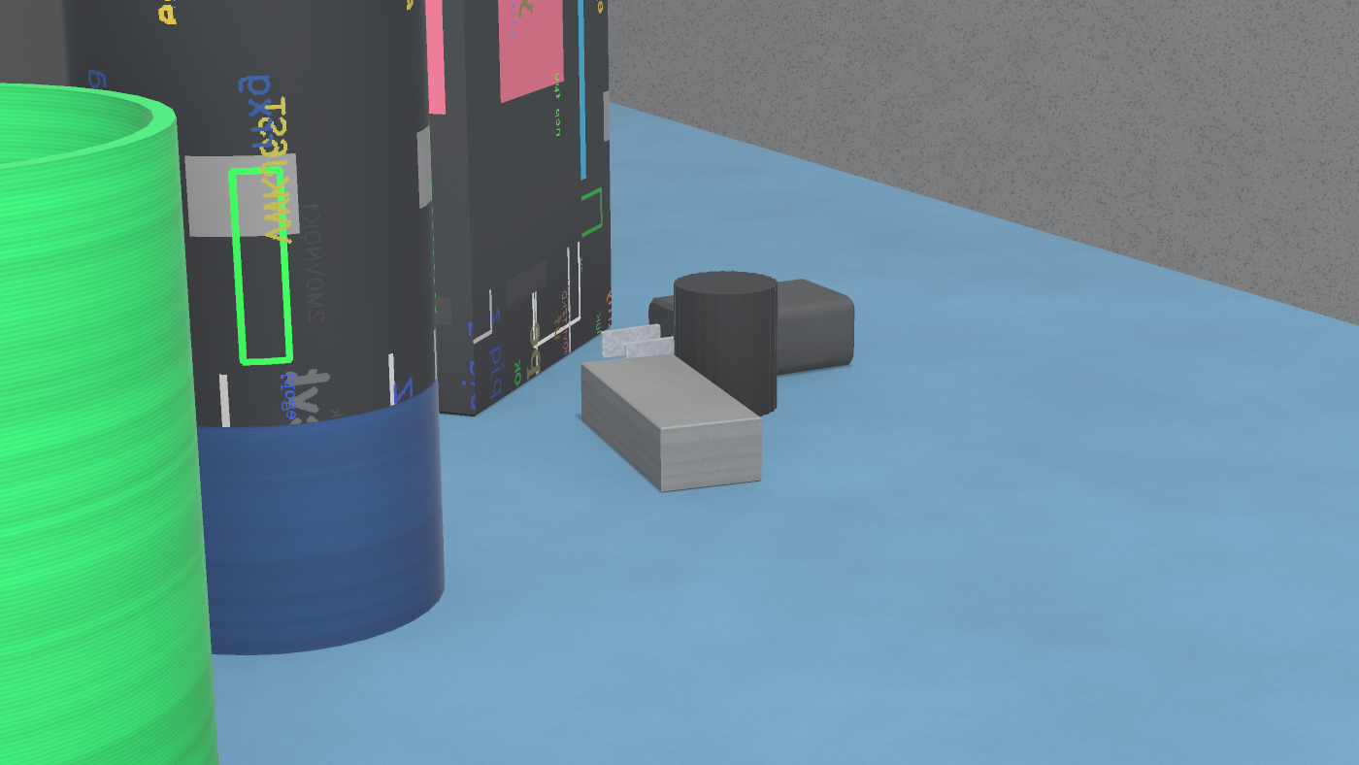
Prompt: What is the Euclidean distance between the block at (672, 422) and pixel (205, 11)? In centimetres, please.
Response: roughly 14.7 centimetres

Prompt: What is the Euclidean distance between the cap at (730, 333) and pixel (519, 64)? In centimetres, please.
Response: roughly 8.1 centimetres

Prompt: What is the Euclidean distance between pixel (211, 469) and pixel (411, 290)? In centimetres, please.
Response: roughly 4.4 centimetres

Prompt: What is the Euclidean distance between pixel (1049, 230) and pixel (1127, 402)? In centimetres, please.
Response: roughly 246.9 centimetres

Prompt: Please determine whether pixel (1049, 230) is closer to the camera than pixel (211, 469).
Response: no

Prompt: Give me the depth of the cap at (730, 333). In centimetres, please.
Response: roughly 49.7 centimetres

Prompt: which of the block at (672, 422) and pixel (205, 11) does the camera see from farther away
Response: the block at (672, 422)

Prompt: farther from camera: pixel (1010, 254) or pixel (1127, 402)?
Response: pixel (1010, 254)

